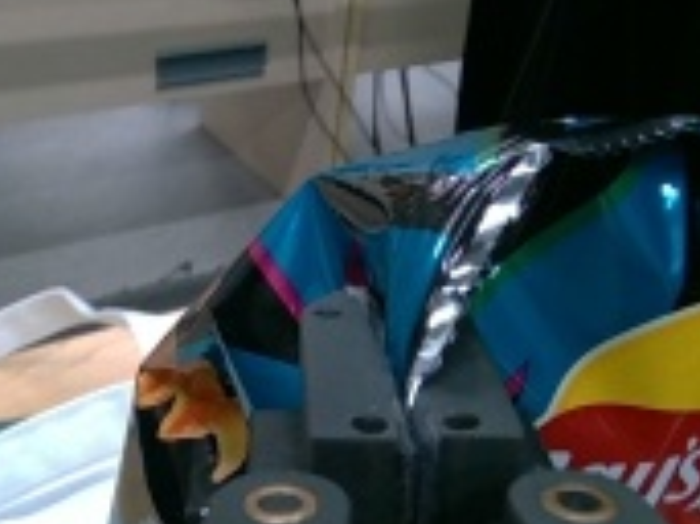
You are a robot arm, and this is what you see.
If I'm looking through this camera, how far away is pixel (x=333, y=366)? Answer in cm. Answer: 9.2 cm.
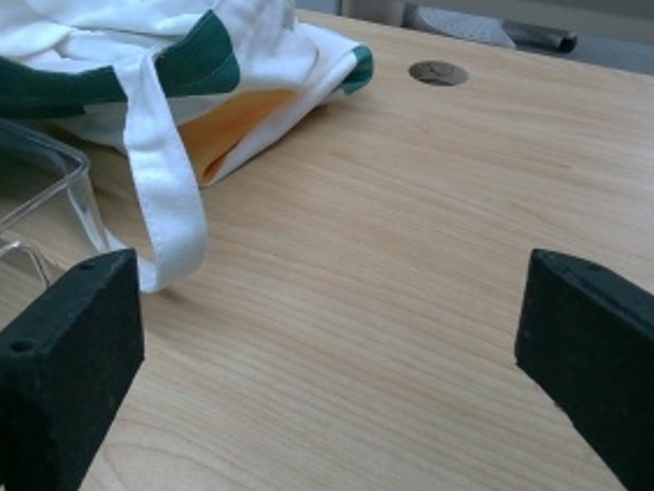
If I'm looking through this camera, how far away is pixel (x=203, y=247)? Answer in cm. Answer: 22.4 cm.
